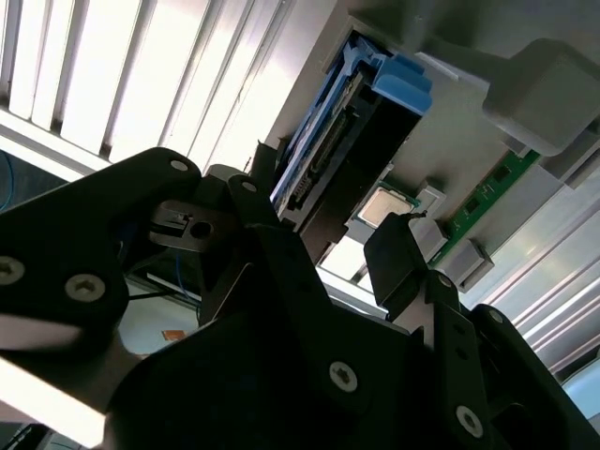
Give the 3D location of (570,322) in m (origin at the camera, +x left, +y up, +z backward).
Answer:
(-0.257, -0.094, -0.347)

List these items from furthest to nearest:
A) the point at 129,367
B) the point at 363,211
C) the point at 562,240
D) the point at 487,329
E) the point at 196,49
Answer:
1. the point at 562,240
2. the point at 363,211
3. the point at 196,49
4. the point at 487,329
5. the point at 129,367

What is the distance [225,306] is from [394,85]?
0.074 metres

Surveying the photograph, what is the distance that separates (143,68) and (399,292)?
0.234 metres

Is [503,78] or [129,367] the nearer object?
[129,367]

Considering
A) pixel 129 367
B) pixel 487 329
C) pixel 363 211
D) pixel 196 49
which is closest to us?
pixel 129 367

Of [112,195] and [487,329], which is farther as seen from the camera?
[487,329]

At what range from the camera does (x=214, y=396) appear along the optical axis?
0.197 ft

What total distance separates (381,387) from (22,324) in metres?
0.062

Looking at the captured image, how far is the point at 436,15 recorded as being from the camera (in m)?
0.224

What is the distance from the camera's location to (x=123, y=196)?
0.084 metres

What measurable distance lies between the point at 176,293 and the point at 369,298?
99.6 cm

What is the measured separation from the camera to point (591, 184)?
0.907 ft

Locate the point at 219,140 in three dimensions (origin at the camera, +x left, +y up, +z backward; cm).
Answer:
(6.0, 6.3, -28.1)

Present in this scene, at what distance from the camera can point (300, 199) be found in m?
0.131

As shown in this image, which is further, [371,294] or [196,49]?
[371,294]

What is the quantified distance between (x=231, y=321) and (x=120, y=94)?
0.253 m

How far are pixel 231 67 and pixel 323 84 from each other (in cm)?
6.5

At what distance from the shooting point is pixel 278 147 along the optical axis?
0.272 m

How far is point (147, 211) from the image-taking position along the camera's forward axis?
0.301 feet

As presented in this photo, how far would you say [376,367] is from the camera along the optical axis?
0.249ft

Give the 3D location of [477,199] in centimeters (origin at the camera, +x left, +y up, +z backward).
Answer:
(-13.0, 1.7, -26.9)

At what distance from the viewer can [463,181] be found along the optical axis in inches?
10.81
